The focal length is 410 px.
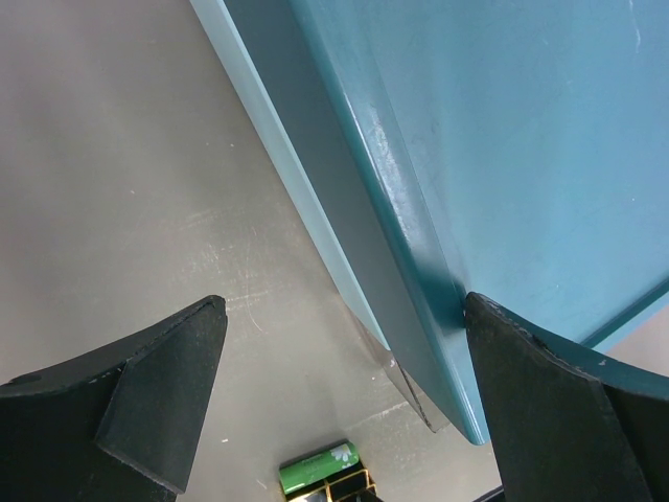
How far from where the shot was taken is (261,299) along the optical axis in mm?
294

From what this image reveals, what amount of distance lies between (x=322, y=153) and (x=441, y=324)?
0.07 m

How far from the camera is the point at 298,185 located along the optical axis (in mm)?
264

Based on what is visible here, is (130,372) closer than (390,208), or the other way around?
(130,372)

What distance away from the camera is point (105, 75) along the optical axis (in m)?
0.22

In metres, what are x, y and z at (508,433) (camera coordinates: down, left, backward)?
(0.049, -0.045, -0.108)

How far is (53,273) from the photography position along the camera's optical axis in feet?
0.79

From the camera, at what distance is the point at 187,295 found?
27.3 centimetres

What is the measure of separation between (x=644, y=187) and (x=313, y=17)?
0.16 metres

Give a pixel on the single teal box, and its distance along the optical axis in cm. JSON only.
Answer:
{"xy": [502, 157], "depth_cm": 13.7}

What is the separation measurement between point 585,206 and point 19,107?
10.93 inches

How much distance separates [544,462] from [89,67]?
10.49 inches

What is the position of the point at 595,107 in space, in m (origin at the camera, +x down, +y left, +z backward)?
(-0.052, -0.093, -0.146)

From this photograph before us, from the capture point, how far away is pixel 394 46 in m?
0.11

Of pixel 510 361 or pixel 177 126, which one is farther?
pixel 177 126

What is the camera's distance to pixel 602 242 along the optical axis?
172mm

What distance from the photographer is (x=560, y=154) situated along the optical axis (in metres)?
0.15

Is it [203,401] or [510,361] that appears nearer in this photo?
[510,361]
